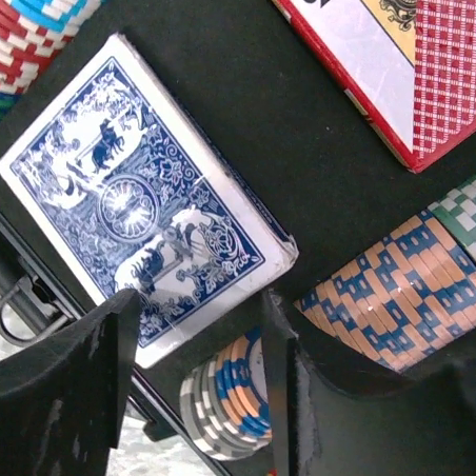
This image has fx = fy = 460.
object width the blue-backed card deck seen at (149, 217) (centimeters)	8.9
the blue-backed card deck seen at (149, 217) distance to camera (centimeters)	14.7
